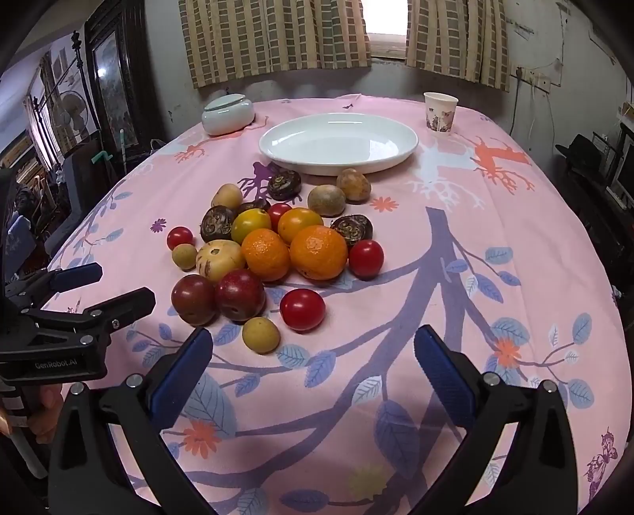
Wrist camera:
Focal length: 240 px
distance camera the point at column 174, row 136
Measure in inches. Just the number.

51.7

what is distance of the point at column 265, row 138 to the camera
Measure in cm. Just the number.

37.1

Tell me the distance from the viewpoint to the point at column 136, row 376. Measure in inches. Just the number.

2.4

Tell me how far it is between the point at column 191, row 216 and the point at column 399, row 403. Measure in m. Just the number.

0.307

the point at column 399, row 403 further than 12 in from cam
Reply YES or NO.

NO

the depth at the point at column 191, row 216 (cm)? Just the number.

29.0

